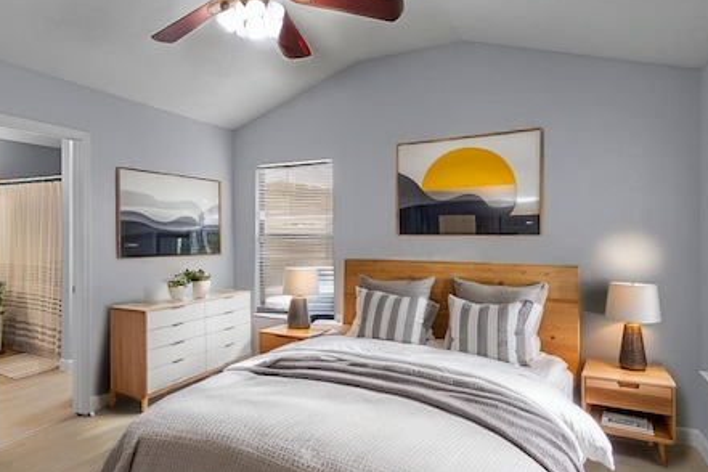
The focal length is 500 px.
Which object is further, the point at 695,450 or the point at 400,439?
the point at 695,450

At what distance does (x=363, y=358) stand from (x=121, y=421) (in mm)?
2007

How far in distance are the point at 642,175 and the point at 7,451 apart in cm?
444

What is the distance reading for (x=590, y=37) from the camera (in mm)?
3306

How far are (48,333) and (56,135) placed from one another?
8.49 ft

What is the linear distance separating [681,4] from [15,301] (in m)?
6.09

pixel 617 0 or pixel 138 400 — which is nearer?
pixel 617 0

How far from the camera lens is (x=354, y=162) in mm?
4438

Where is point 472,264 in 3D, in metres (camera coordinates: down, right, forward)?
(0.21, 0.86, 3.86)

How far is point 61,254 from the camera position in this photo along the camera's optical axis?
15.4ft

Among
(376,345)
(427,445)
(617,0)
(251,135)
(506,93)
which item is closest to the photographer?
(427,445)

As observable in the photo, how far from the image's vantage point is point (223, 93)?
4.24m

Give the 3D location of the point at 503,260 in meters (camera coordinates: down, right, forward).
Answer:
(0.19, 1.09, 3.90)

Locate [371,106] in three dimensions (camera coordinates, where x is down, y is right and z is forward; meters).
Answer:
(-1.10, 0.13, 4.37)

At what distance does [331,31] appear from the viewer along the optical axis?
3696 mm

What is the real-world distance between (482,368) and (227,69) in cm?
283

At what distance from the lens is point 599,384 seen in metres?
3.24

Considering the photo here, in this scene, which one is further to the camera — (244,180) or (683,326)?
(244,180)

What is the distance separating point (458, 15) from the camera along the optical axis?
348 centimetres

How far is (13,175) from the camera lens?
17.5 feet

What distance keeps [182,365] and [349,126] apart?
8.12 feet

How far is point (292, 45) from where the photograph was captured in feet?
8.55

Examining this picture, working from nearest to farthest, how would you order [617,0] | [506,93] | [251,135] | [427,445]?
1. [427,445]
2. [617,0]
3. [506,93]
4. [251,135]
